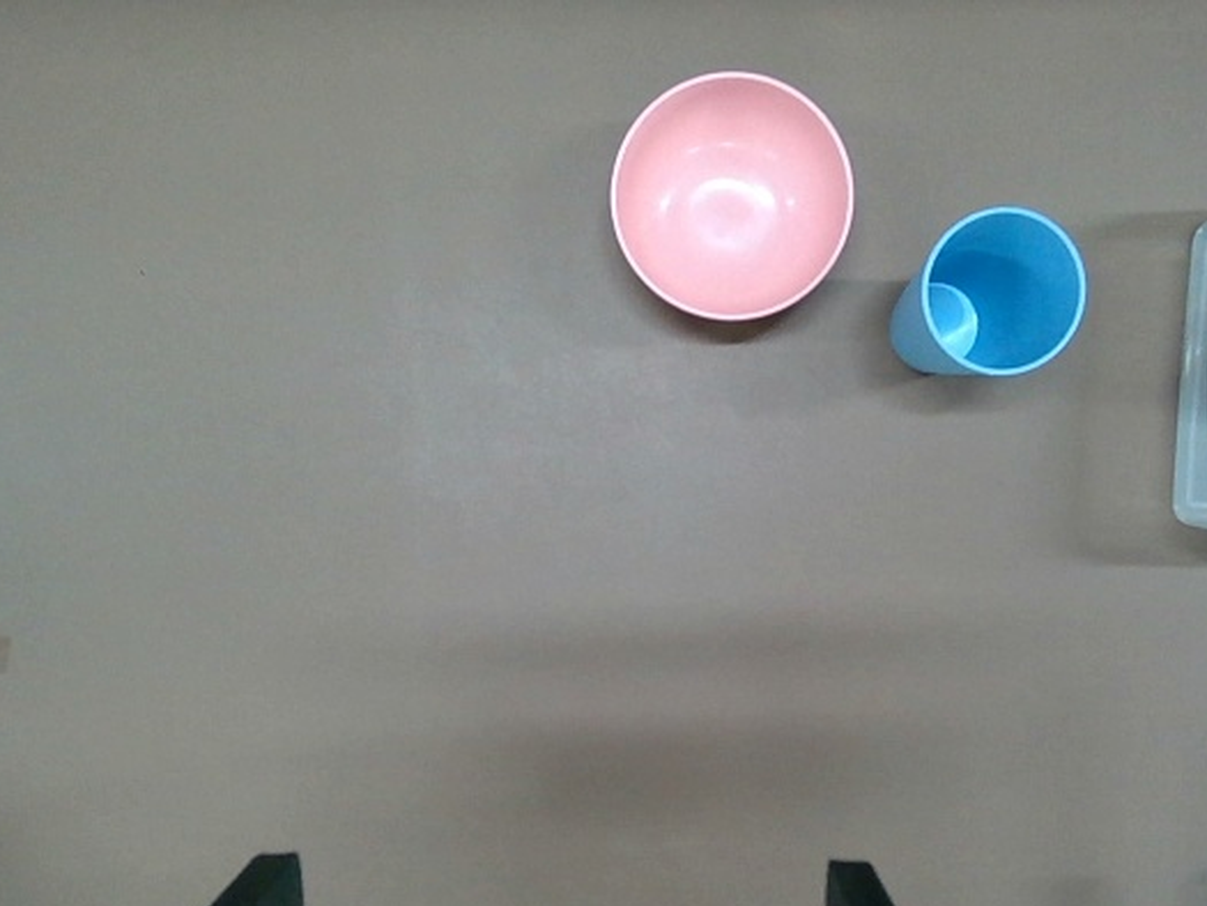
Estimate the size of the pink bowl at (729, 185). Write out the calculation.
Physical span ≈ 13.2 cm
Edge pixels: (732, 72), (732, 318)
Apparent span = 318 − 72 = 246 px
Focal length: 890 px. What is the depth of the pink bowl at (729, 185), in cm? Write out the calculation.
Distance from the camera = focal length × physical span / apparent span = 890 × 13.2 / 246 = 47.8 cm
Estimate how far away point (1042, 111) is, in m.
0.539
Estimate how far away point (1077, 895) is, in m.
0.576
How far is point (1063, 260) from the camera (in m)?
0.444
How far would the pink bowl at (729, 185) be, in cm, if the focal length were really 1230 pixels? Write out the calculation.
Distance from the camera = focal length × physical span / apparent span = 1230 × 13.2 / 246 = 66.0 cm
